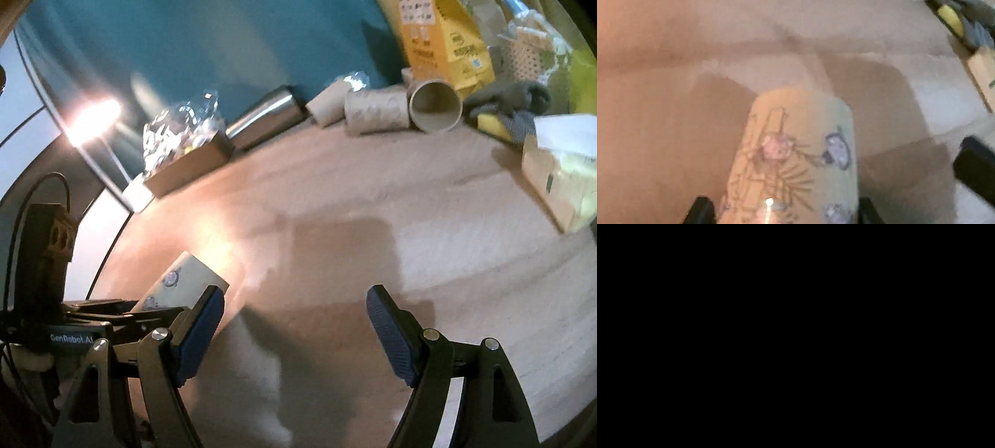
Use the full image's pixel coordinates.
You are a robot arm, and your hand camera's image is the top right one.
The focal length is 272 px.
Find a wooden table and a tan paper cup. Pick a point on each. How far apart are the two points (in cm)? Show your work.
Wooden table: at (605, 48), depth ~ 16.1 cm
Tan paper cup: at (792, 195), depth ~ 9.0 cm
Offset across the image ~ 15.6 cm
Depth offset = 16.1 - 9.0 = 7.1 cm
Distance = sqrt(offset across the image**2 + depth offset**2) = sqrt(15.6**2 + 7.1**2) = 17.1 cm
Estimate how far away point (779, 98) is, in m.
0.115
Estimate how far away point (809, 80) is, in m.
0.210
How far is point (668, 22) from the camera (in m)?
0.186
